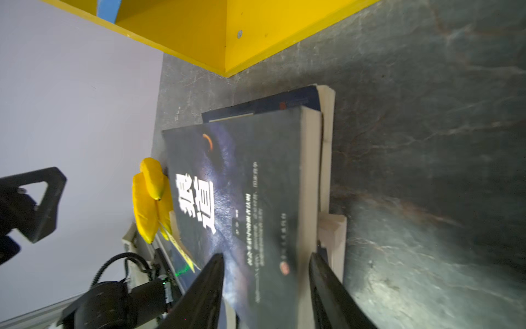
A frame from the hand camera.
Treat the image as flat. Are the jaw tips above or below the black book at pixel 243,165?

below

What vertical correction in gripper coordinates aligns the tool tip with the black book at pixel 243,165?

up: 33 mm

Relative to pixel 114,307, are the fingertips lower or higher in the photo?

higher

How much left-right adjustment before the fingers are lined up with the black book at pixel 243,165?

left: 12 mm

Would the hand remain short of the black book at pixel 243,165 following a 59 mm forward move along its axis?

no

